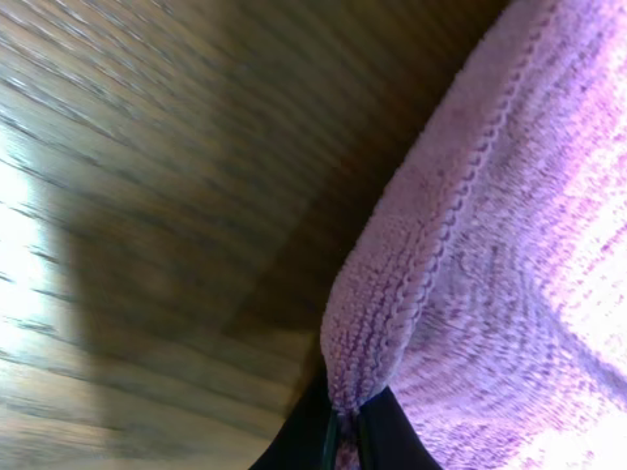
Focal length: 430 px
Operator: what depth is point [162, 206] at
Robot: approx. 91 mm
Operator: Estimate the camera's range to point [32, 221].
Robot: approx. 83 mm
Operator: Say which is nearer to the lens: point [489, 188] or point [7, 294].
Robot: point [7, 294]
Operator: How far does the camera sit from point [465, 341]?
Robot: approx. 131 mm
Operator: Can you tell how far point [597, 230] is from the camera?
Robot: approx. 142 mm
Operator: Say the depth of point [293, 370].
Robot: approx. 116 mm
